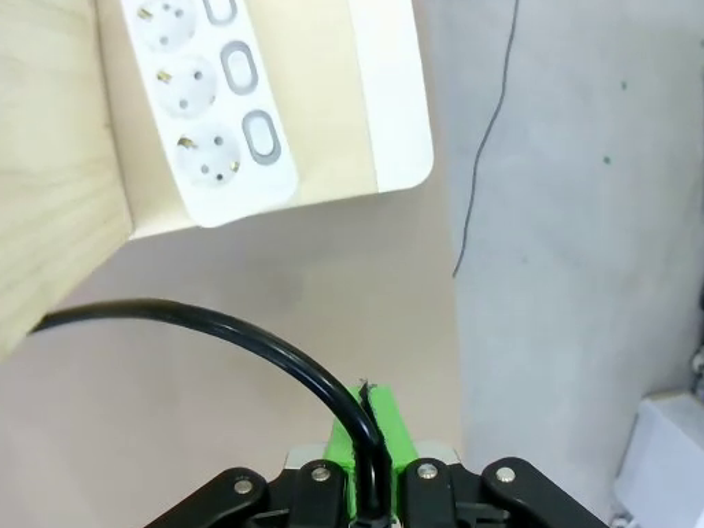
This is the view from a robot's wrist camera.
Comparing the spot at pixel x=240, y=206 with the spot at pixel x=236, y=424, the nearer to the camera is the spot at pixel x=240, y=206.
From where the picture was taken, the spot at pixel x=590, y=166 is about 4.4 feet away.
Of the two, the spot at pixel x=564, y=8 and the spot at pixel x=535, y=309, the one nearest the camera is the spot at pixel x=564, y=8.
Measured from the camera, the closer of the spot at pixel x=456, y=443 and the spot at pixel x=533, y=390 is the spot at pixel x=456, y=443.
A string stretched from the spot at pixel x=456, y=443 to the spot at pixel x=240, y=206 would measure 1.1 feet.
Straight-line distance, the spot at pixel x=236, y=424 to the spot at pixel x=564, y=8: 4.5 feet.
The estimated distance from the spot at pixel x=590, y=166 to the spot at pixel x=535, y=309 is 1.5 feet.
